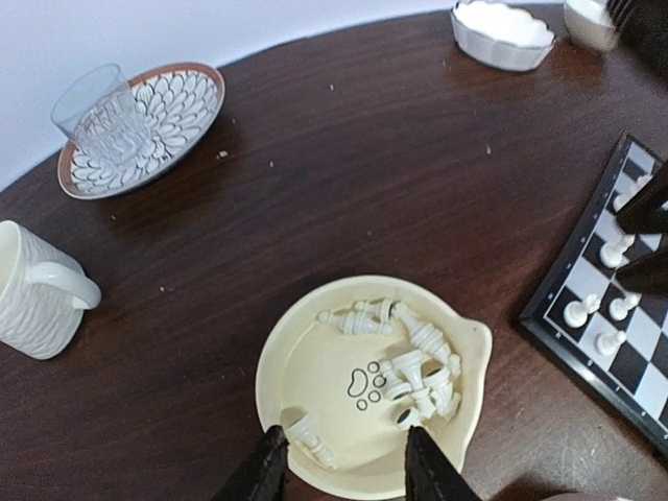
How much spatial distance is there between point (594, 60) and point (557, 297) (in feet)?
1.44

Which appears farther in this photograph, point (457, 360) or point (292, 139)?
point (292, 139)

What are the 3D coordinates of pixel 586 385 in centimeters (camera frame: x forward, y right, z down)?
(19.2, 16.7, 8.6)

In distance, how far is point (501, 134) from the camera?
1.011 feet

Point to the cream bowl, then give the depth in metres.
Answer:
[303, 365], 0.213 metres

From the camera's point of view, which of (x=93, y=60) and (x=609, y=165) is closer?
(x=609, y=165)

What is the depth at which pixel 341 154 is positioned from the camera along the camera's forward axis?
0.998ft

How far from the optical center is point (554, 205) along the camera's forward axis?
26.7 cm

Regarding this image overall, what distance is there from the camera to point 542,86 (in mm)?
345

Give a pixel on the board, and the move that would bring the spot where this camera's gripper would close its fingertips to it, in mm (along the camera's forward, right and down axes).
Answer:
(642, 365), offset (91, 217, 23)

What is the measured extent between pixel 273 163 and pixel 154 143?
0.467 feet

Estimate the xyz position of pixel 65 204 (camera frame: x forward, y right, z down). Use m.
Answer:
(0.313, -0.319, -0.065)

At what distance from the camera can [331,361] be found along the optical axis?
21.4 centimetres

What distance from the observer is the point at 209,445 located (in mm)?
202

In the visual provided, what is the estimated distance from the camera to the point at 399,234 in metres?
0.26

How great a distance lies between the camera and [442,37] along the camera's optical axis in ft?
1.31

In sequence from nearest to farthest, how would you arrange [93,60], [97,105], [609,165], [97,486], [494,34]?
[97,486]
[97,105]
[609,165]
[93,60]
[494,34]

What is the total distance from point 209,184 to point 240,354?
6.33 inches

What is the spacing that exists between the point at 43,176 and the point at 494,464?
1.888 ft
